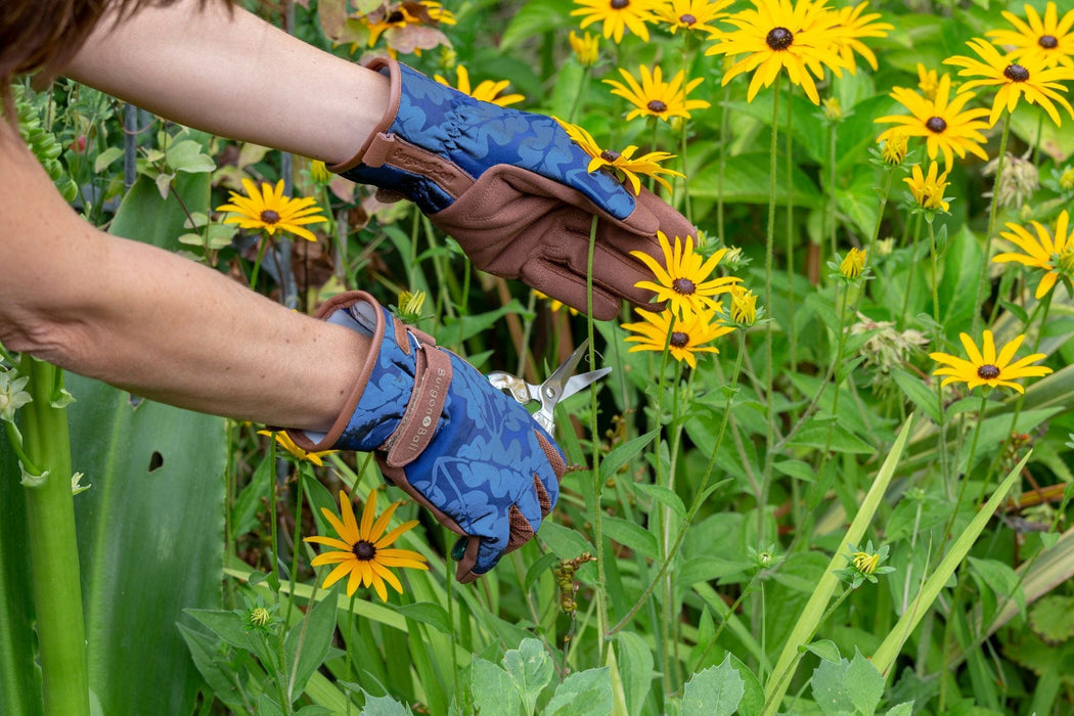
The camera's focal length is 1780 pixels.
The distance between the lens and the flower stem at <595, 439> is 45.3 inches.
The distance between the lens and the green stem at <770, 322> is 51.4 inches.
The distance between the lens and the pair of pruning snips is 49.1 inches.
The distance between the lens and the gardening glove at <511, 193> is 50.1 inches.
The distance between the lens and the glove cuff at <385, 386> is 42.4 inches.
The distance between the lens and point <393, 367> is 42.8 inches.
